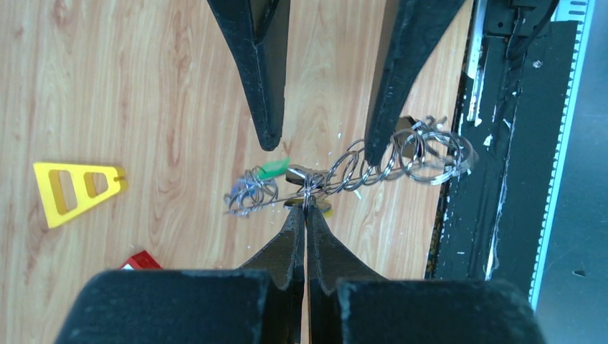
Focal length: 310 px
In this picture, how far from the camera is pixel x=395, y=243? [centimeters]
40.5 cm.
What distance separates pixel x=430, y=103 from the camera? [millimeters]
390 mm.
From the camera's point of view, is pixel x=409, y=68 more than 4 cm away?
Yep.
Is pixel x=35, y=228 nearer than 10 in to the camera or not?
Nope.
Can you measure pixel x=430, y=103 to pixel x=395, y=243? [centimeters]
18.5 cm.
